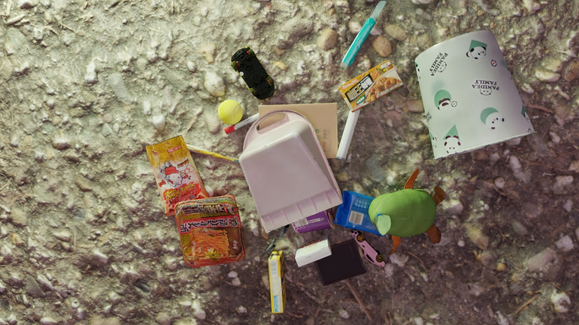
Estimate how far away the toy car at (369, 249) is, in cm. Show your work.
Edge pixels: (351, 231), (384, 266)
Physical size across the view ≈ 12.6 cm
Apparent size = √((384 − 351)² + (266 − 231)²) = 48 px
Focal length ≈ 420 px
Distance from the camera = focal length × physical size ÷ apparent size = 420 × 12.6 ÷ 48 = 110.2 cm
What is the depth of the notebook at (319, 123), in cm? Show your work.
Edge pixels: (259, 126), (337, 126)
Physical size across the view ≈ 20.8 cm
Apparent size = 337 − 259 = 78 px
Distance from the camera = focal length × physical size ÷ apparent size = 420 × 20.8 ÷ 78 = 112.0 cm
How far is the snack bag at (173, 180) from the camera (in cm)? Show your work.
Edge pixels: (150, 144), (174, 214)
Physical size across the view ≈ 20.0 cm
Apparent size = √((174 − 150)² + (214 − 144)²) = 74 px
Distance from the camera = focal length × physical size ÷ apparent size = 420 × 20.0 ÷ 74 = 113.5 cm
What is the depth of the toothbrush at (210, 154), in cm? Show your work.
Edge pixels: (187, 146), (239, 161)
Physical size across the view ≈ 14.7 cm
Apparent size = √((239 − 187)² + (161 − 146)²) = 54 px
Distance from the camera = focal length × physical size ÷ apparent size = 420 × 14.7 ÷ 54 = 114.3 cm
